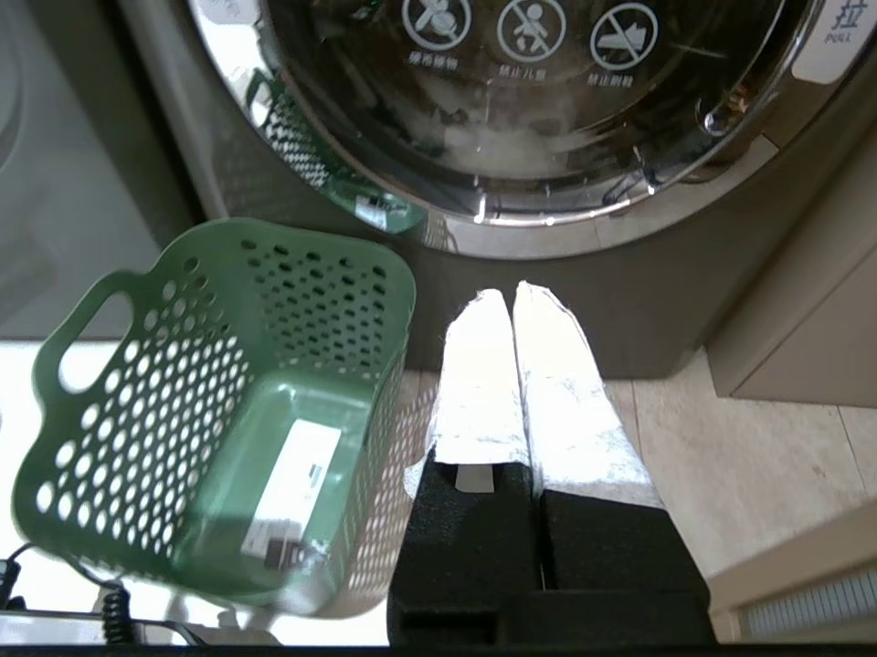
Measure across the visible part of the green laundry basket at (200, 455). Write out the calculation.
Actual span ~ 43.7 cm
Opposite edges: (175, 584), (248, 219)
Apparent span = sqrt((248 - 175)**2 + (584 - 219)**2) = 372 px
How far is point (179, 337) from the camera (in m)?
0.659
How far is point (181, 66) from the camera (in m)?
0.497
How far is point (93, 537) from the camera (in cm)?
54.7
